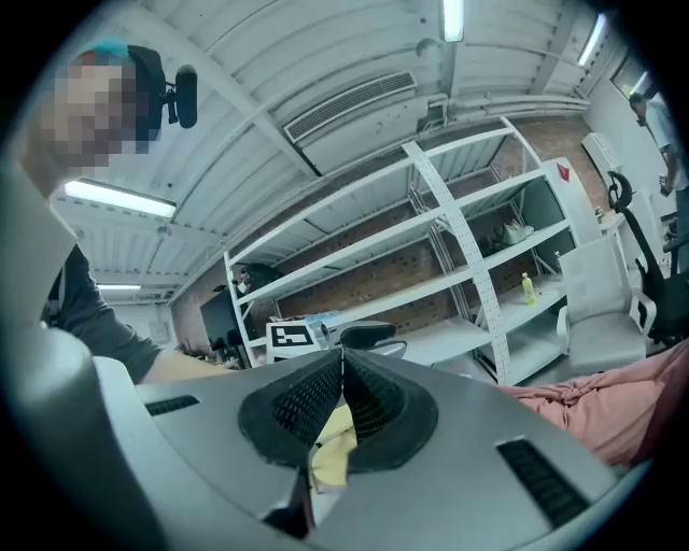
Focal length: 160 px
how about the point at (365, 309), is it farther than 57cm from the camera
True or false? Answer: true
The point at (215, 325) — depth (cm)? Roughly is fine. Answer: 193cm
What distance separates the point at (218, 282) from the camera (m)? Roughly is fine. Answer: 2.61m
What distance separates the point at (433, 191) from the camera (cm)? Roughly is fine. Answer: 94cm
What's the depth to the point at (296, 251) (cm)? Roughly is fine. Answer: 196cm
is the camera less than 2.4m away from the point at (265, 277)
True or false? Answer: true
